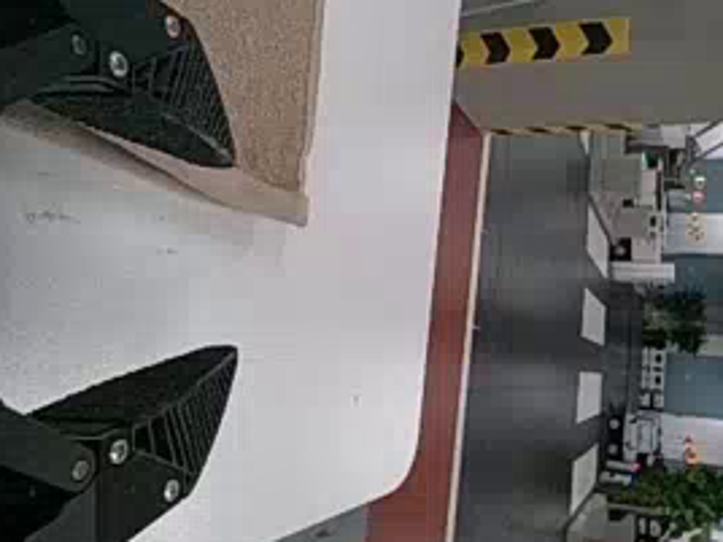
(1) Is the spot at x=459, y=152 nearer than 2 m to the camera or not? (Y/N)
Solution: N
(2) Which of the spot at x=443, y=481 and the spot at x=17, y=57 is at the front, depth-wise?
Solution: spot at x=17, y=57
(3) Would you say the spot at x=373, y=540 lies more than 5.1 m from where the camera is? (Y/N)
Solution: N
